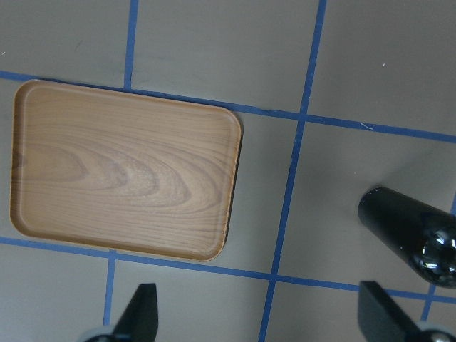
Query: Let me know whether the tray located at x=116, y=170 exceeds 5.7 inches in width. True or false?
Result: True
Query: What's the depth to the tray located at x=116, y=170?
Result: Roughly 46.8 centimeters.
